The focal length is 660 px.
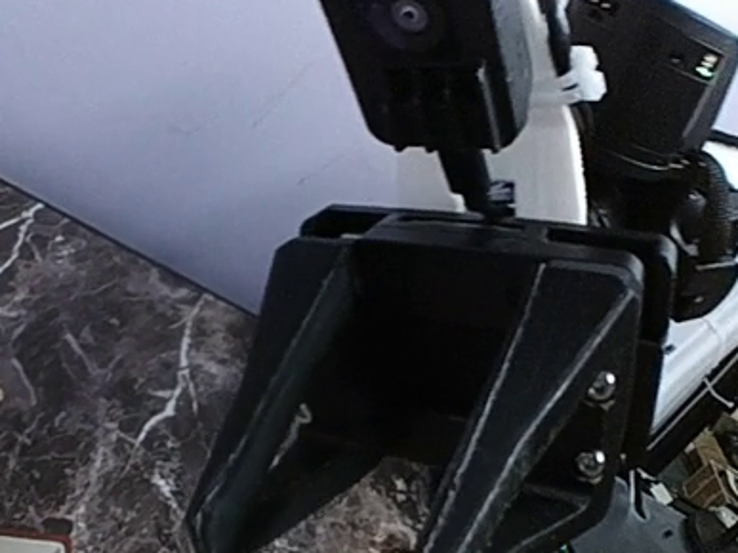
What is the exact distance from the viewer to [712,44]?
0.583ft

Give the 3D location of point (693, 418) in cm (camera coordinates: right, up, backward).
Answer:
(37.1, -15.3, -67.2)

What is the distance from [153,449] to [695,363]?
36.4cm

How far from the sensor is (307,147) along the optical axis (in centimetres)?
58.7

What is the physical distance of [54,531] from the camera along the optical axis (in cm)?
30.3

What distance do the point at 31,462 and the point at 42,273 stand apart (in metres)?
0.185

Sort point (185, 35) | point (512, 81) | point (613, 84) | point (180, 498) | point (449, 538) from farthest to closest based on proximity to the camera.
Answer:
point (185, 35) > point (180, 498) > point (613, 84) > point (512, 81) > point (449, 538)

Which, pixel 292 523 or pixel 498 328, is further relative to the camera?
pixel 498 328

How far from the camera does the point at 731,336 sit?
0.410m

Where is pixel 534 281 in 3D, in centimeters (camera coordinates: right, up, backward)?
(3.5, -0.1, -13.5)

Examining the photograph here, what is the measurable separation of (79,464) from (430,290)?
0.287 metres

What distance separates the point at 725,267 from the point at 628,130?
100 mm

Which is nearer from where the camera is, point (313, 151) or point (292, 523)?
point (292, 523)

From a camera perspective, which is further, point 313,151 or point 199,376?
point 313,151

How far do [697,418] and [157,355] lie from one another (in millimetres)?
578

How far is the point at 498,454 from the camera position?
4.28 inches

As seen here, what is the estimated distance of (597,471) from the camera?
5.55 inches

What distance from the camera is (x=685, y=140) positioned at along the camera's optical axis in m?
0.206

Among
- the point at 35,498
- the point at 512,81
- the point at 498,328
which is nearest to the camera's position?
the point at 512,81

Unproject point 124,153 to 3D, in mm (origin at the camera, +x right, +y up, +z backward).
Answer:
(-233, 122, -595)

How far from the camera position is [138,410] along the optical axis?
0.412 m

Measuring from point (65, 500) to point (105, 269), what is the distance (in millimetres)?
238

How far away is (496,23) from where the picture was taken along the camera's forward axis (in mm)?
117
